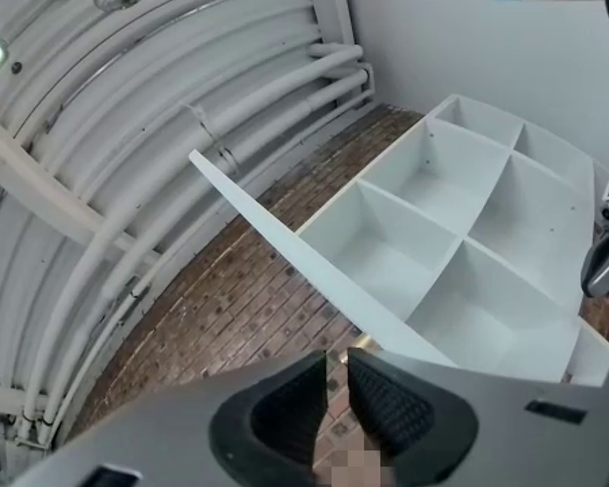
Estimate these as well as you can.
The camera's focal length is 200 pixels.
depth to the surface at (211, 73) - 895 millimetres
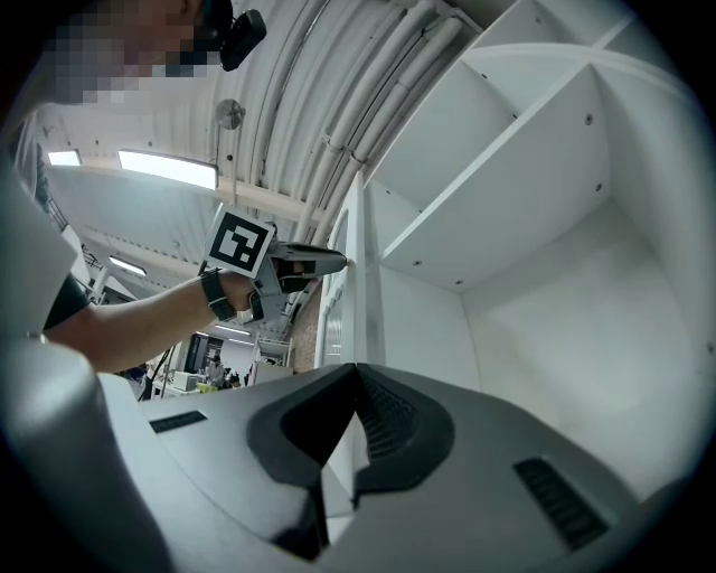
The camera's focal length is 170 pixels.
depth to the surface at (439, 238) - 223 millimetres
